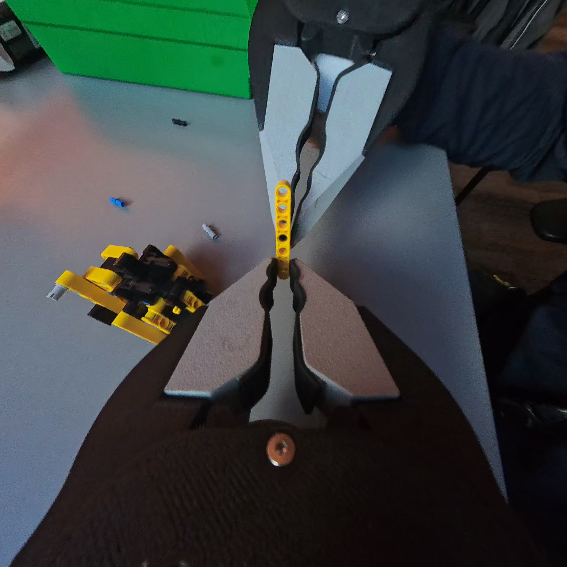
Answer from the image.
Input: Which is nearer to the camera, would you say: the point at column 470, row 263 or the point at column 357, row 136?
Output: Between the point at column 470, row 263 and the point at column 357, row 136, the one more in the foreground is the point at column 357, row 136.
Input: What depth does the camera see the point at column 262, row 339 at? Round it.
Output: Seen from the camera, the point at column 262, row 339 lies at a depth of 8 centimetres.
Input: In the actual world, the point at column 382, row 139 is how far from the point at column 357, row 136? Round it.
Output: Measured in 3D, the distance from the point at column 382, row 139 to the point at column 357, row 136 is 19 centimetres.
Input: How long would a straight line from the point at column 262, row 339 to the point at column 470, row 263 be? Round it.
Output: A straight line from the point at column 262, row 339 to the point at column 470, row 263 would be 134 centimetres long.
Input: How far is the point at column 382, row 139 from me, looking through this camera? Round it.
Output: Looking through the camera, the point at column 382, row 139 is about 28 centimetres away.
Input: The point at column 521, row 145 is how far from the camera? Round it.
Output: From where the picture was taken, the point at column 521, row 145 is about 25 centimetres away.
